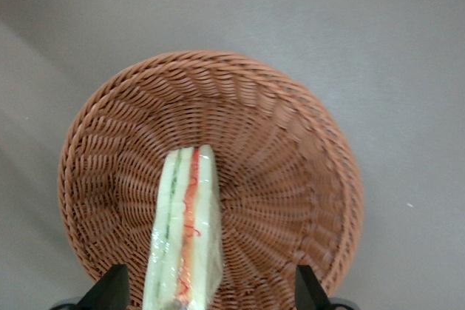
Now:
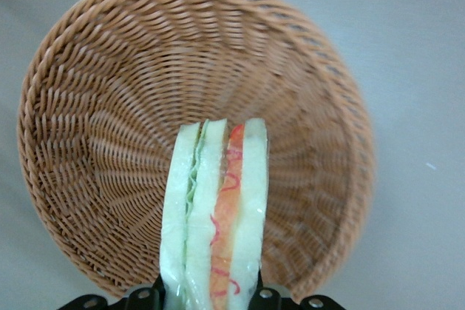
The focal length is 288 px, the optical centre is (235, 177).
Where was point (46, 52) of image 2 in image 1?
[92, 107]
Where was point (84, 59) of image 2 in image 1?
[121, 111]
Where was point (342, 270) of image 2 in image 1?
[336, 294]
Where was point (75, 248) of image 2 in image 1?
[100, 272]
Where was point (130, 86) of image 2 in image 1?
[156, 132]
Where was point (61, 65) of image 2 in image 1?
[102, 116]
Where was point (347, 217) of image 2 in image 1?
[340, 250]
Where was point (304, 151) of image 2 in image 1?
[303, 191]
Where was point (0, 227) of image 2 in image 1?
[24, 249]
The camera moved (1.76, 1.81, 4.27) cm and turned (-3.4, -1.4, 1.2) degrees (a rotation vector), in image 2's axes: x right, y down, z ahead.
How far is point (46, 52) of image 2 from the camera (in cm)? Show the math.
Match in image 1: (92, 107)
Lens distortion: small
Corrected for the turn = (92, 107) rotated by (3.4, 1.4, -1.2) degrees = (97, 93)
Parallax in x = 97 − 46 = 51 px
Pixels from centre = 97 − 235 = -138 px
Depth = (focal length × move right − pixels from centre × move ahead) / parallax = (288 × 1.76 − (-138) × 4.27) / 51 = (506.88 − (-589.26)) / 51 = 1096.14 / 51 = 21.5 cm
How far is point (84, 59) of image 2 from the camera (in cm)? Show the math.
Match in image 1: (121, 111)
Lens distortion: small
Corrected for the turn = (121, 111) rotated by (3.4, 1.4, -1.2) degrees = (126, 96)
Parallax in x = 126 − 84 = 42 px
Pixels from centre = 126 − 235 = -109 px
Depth = (focal length × move right − pixels from centre × move ahead) / parallax = (288 × 1.76 − (-109) × 4.27) / 42 = (506.88 − (-465.43)) / 42 = 972.31 / 42 = 23.2 cm
